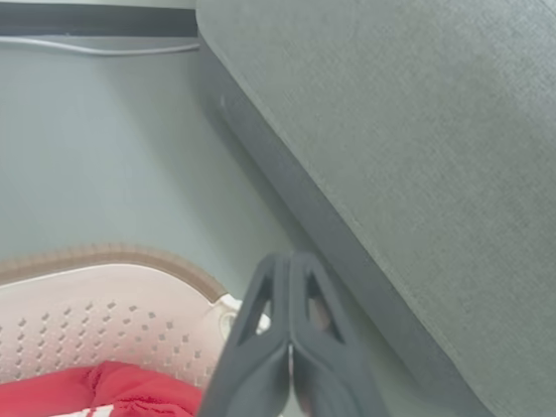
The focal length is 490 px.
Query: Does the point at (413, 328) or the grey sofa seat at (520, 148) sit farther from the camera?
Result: the point at (413, 328)
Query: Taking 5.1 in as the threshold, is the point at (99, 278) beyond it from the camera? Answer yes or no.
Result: yes
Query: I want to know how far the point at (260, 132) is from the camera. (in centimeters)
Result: 46.2 cm
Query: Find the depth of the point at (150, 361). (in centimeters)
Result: 30.9 cm
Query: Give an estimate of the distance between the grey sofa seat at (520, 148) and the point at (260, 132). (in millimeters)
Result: 231 mm
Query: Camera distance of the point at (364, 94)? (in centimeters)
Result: 37.8 cm
